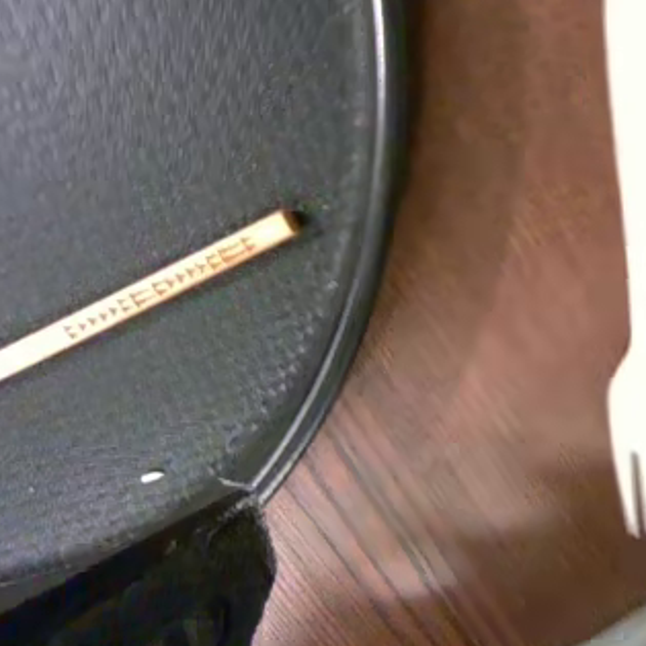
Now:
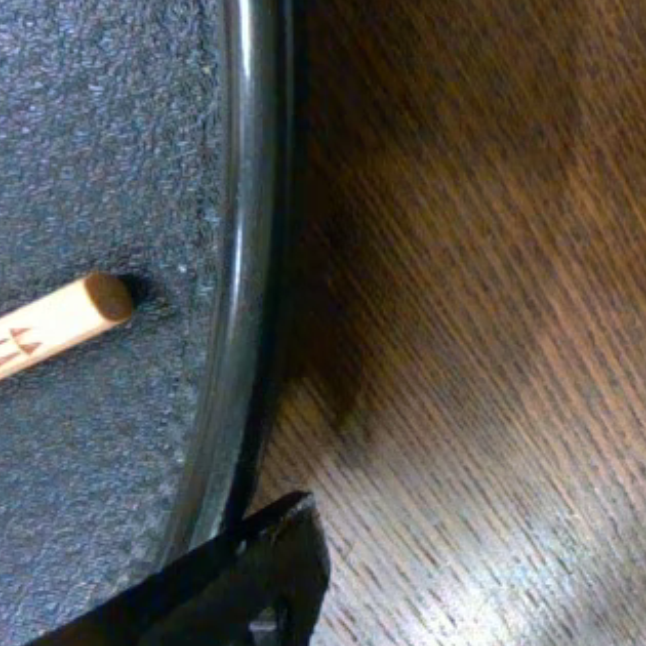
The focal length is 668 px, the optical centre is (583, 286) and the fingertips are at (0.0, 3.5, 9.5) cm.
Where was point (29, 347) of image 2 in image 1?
[250, 247]
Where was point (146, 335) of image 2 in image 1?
[305, 243]
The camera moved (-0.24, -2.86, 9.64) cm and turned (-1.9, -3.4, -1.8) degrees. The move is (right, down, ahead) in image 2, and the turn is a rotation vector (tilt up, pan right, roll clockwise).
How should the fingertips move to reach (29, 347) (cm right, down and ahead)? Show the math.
In image 1: (250, 247)
Lens distortion: small
Corrected for the turn = (250, 247) rotated by (1.9, 3.4, 1.8) degrees = (299, 216)
Disparity in x = 299 - 29 = 270 px
Pixels from centre = 299 - 583 = -284 px
Depth = (focal length · move right - pixels from centre · move ahead) / disparity = (668 · (-0.24) - (-284) · 9.64) / 270 = (-160.32 - (-2737.76)) / 270 = 2577.44 / 270 = 9.5 cm
Right of the camera = (x - centre x) · depth / focal length = (29 - 583) · 9.5 / 668 = -7.9 cm
Down from the camera = (y - centre y) · depth / focal length = (347 - 286) · 9.5 / 668 = 0.9 cm
From the fingertips = (right, down, depth) - fingertips = (-7.9, 0.9, 9.5) - (0.0, 3.5, 9.5) = (-7.9, -2.6, 0.0) cm
Between the fingers? no
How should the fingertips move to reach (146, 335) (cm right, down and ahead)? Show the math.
In image 1: (305, 243)
Lens distortion: small
Corrected for the turn = (305, 243) rotated by (1.9, 3.4, 1.8) degrees = (352, 214)
Disparity in x = 352 - 146 = 206 px
Pixels from centre = 352 - 583 = -231 px
Depth = (focal length · move right - pixels from centre · move ahead) / disparity = (668 · (-0.24) - (-231) · 9.64) / 206 = (-160.32 - (-2226.84)) / 206 = 2066.52 / 206 = 10.0 cm
Right of the camera = (x - centre x) · depth / focal length = (146 - 583) · 10.0 / 668 = -6.5 cm
Down from the camera = (y - centre y) · depth / focal length = (335 - 286) · 10.0 / 668 = 0.7 cm
From the fingertips = (right, down, depth) - fingertips = (-6.5, 0.7, 10.0) - (0.0, 3.5, 9.5) = (-6.5, -2.8, 0.5) cm
Between the fingers? no
